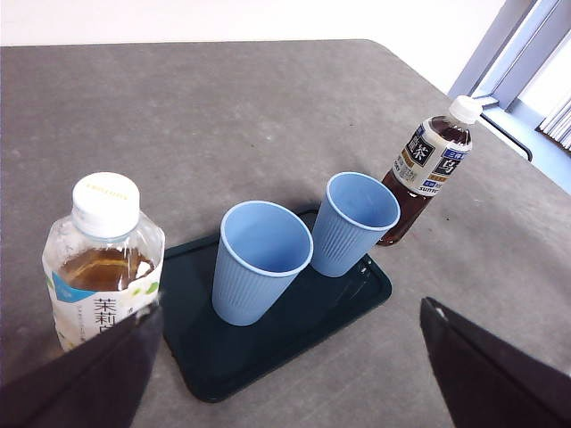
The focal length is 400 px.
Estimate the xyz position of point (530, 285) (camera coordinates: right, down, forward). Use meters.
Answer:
(0.353, 0.105, 0.603)

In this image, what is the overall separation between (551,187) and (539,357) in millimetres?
467

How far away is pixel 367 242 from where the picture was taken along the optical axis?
42.2 cm

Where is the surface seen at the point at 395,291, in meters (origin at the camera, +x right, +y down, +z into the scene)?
(0.130, 0.096, 0.510)

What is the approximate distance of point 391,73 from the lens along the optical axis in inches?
38.62

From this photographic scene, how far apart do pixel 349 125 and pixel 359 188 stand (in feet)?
1.06

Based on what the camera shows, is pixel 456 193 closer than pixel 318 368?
No

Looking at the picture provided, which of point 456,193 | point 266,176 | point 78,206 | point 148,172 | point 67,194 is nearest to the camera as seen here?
point 78,206

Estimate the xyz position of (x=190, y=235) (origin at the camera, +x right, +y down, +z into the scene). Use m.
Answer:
(-0.117, 0.024, 0.465)

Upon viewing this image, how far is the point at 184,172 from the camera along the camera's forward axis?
0.53 meters

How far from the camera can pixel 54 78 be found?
0.57 meters

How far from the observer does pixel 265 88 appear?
0.74 meters

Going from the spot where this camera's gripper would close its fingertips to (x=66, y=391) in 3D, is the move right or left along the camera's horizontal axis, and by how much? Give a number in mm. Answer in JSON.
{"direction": "left", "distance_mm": 45}

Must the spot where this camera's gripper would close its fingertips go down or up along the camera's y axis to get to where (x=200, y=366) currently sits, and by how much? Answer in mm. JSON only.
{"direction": "down", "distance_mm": 107}

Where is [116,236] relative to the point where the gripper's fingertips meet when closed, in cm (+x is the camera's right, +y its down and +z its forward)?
(-9.0, -1.9, 8.3)

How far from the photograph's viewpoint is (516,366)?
3.19 inches

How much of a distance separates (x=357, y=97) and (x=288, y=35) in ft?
0.75

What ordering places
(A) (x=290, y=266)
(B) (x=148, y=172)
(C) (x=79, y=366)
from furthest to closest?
(B) (x=148, y=172), (A) (x=290, y=266), (C) (x=79, y=366)

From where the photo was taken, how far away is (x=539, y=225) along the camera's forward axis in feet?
2.39

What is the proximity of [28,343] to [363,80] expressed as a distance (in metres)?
0.80

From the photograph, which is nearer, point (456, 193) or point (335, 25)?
point (456, 193)

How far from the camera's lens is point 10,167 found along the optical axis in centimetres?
44.9

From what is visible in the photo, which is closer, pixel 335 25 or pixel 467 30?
pixel 335 25

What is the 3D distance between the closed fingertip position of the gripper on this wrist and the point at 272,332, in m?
0.30

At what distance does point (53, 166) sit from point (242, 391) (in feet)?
1.09

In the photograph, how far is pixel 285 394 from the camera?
37.8 centimetres

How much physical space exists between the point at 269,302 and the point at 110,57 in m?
0.51
